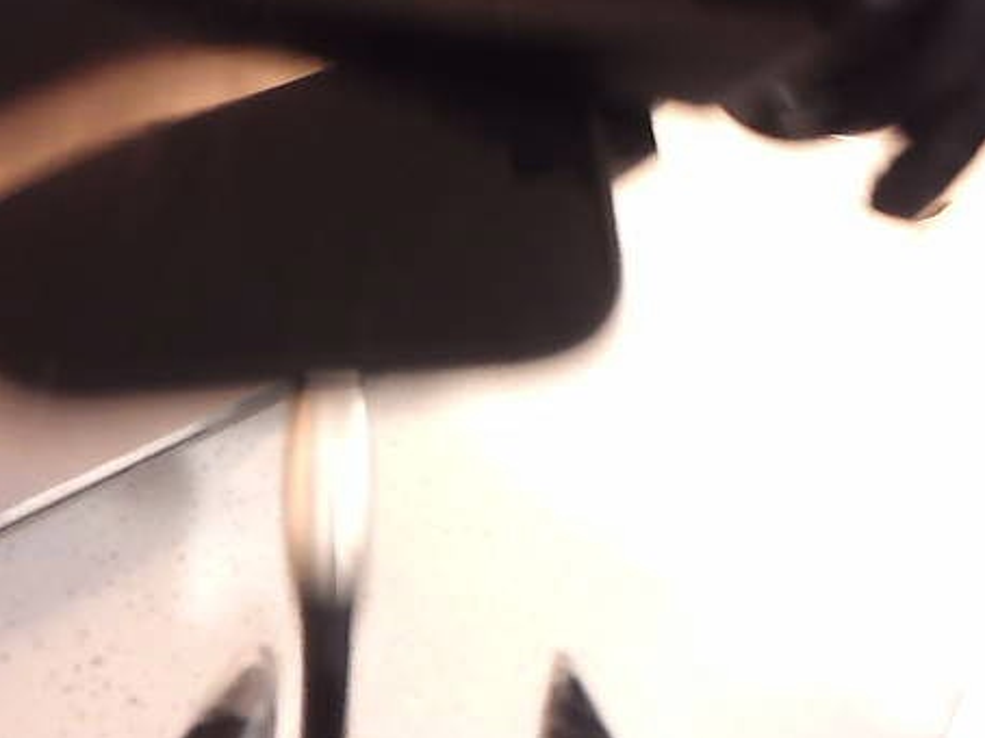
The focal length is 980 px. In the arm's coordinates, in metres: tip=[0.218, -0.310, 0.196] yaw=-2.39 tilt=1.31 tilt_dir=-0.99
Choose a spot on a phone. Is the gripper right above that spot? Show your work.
Phone: pixel (291, 244)
Where the gripper would land: below the picture
Offset right in the picture ≈ -0.023 m
Offset up in the picture ≈ 0.041 m
Picture right, in the arm's axes = (cos(yaw), sin(yaw)) = (cos(-2.39), sin(-2.39)) = (-0.731, -0.683)
Picture up, in the arm's axes = (-sin(yaw), cos(yaw)) = (0.683, -0.731)
Move = offset right × picture right + offset up × picture up = -0.023 × (-0.731, -0.683) + 0.041 × (0.683, -0.731) = (0.045, -0.014) m
Goal = tip + move = (0.218, -0.310) + (0.045, -0.014) = (0.263, -0.324) m
Distance to move = √(0.045² + (-0.014)²) = 0.047 m
Lined up (within 0.02 m)? 0.047 ≥ 0.02, so no
